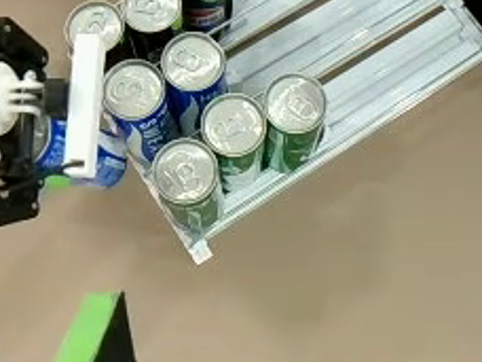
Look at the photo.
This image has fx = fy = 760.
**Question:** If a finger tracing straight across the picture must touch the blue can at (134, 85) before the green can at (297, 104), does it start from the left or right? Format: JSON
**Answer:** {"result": "left"}

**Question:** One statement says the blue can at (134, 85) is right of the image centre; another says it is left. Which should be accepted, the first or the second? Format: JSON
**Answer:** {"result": "the second"}

